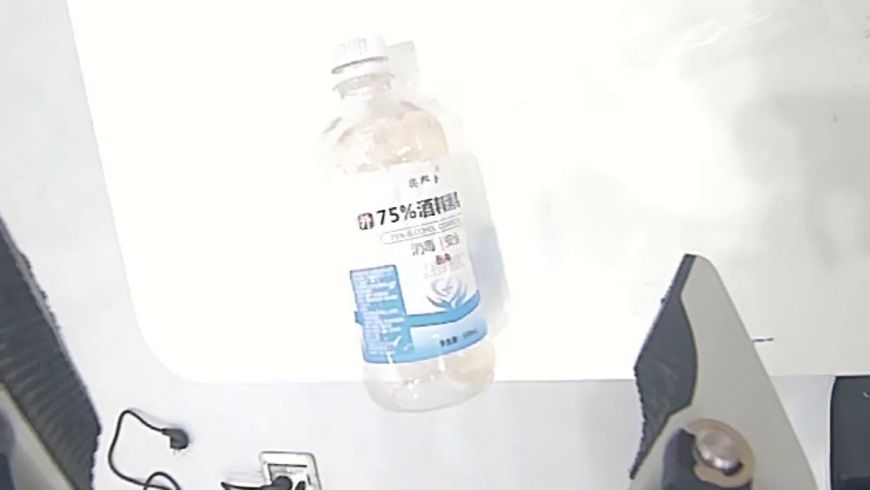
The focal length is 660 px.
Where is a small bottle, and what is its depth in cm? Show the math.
Pixel: (415, 291)
Opposite edges: (376, 37), (436, 407)
Span in the image = sqrt((436 - 376)**2 + (407 - 37)**2) = 375 px
Physical span ~ 17.8 cm
Distance from the camera = focal length * physical span / span in the image = 660 * 17.8 / 375 = 31.3 cm
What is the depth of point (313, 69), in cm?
36.6
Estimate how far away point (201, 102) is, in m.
0.40
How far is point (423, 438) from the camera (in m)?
1.05
